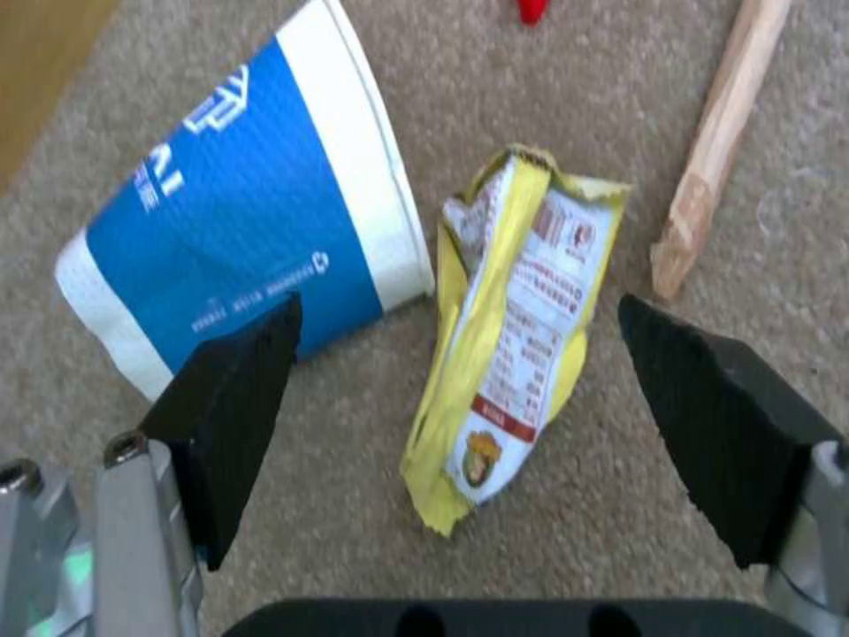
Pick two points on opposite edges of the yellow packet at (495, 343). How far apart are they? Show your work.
Real size ≈ 5.2 cm
Edge pixels: (439, 329), (582, 366)
Apparent size = √((582 - 439)² + (366 - 329)²) = 148 px
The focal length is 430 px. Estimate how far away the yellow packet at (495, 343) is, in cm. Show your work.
Distance from the camera = focal length × real size / apparent size = 430 × 5.2 / 148 = 15.1 cm
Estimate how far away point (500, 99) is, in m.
0.19
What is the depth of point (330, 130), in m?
0.14
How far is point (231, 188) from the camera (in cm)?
13.6
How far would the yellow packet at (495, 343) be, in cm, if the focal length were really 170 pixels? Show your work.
Distance from the camera = focal length × real size / apparent size = 170 × 5.2 / 148 = 6.0 cm
